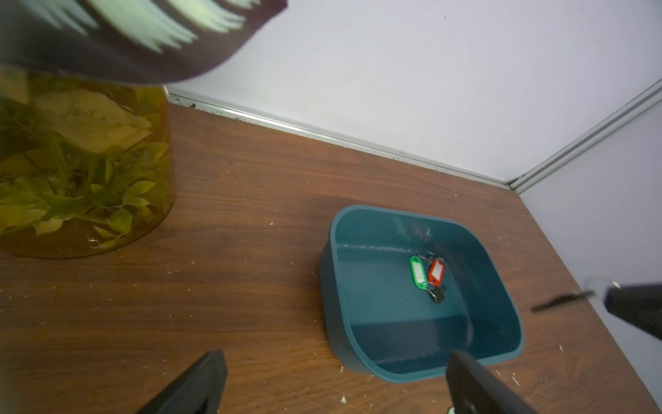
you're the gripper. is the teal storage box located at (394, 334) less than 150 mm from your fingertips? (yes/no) no
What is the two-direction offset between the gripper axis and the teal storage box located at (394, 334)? right 75 mm and down 147 mm
